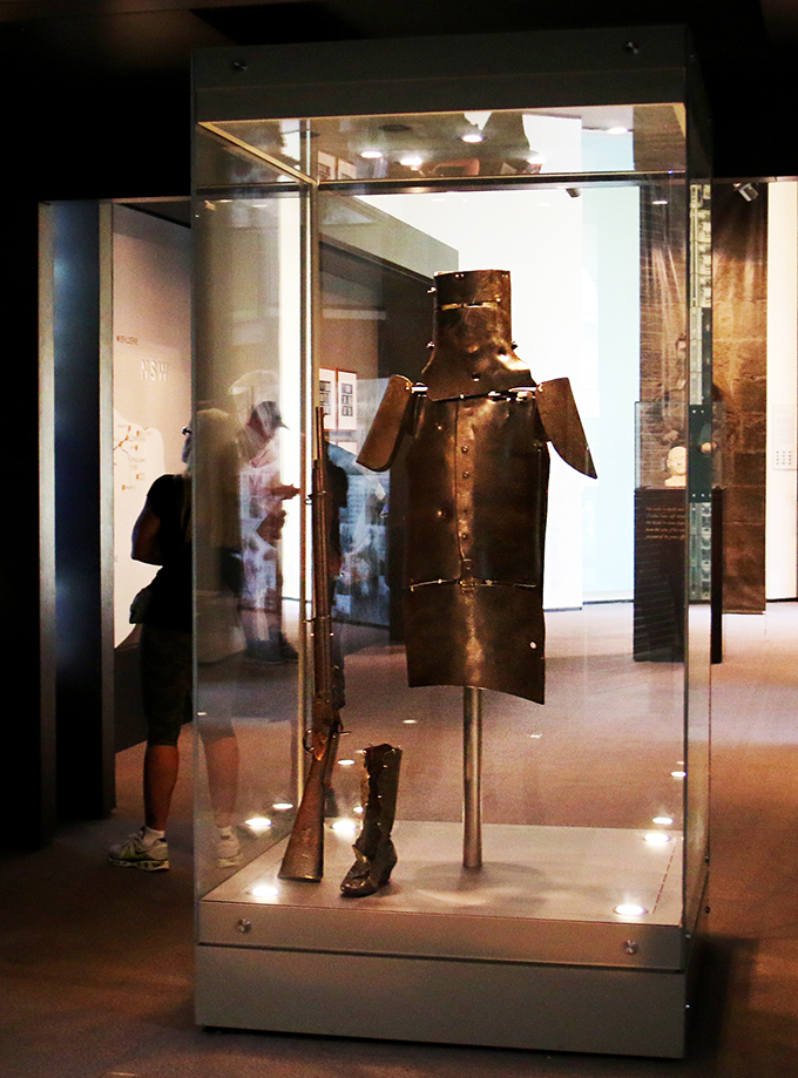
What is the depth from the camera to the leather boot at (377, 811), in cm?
347.1
